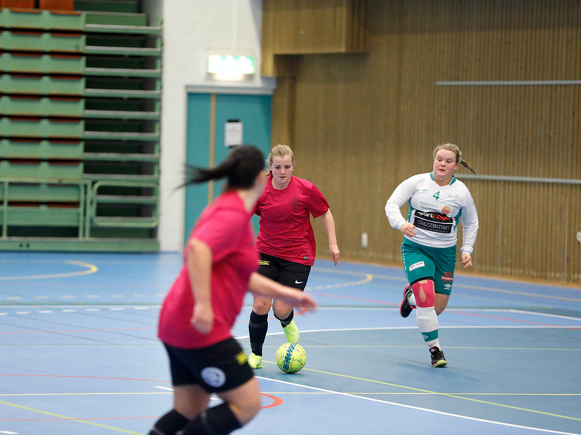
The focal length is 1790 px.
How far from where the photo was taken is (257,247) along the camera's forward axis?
1529 centimetres

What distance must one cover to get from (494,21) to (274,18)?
6.03m

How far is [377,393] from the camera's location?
44.7ft

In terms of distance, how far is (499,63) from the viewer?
30064 millimetres

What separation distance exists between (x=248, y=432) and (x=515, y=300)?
1460cm

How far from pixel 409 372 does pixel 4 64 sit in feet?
63.0

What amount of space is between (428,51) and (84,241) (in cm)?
737

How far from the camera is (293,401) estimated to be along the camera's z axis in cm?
1290

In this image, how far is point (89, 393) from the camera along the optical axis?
12921 millimetres

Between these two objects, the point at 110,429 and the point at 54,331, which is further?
the point at 54,331

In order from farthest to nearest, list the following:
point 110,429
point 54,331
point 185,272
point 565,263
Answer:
point 565,263, point 54,331, point 110,429, point 185,272

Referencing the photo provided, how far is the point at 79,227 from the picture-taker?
33897mm

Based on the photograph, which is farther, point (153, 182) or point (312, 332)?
point (153, 182)

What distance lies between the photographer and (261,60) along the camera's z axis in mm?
35579

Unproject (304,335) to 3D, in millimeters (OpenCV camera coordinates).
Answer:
(142, 1233, 18734)

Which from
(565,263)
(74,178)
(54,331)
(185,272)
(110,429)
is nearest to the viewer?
(185,272)

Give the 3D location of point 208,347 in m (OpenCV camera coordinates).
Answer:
(-0.36, 0.57, 7.83)

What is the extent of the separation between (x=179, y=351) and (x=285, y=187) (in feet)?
23.5

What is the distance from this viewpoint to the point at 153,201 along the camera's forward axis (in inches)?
1353

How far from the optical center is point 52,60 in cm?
3334

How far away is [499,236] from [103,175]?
877 centimetres

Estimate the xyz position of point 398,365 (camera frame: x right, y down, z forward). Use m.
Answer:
(0.95, 1.31, 15.85)
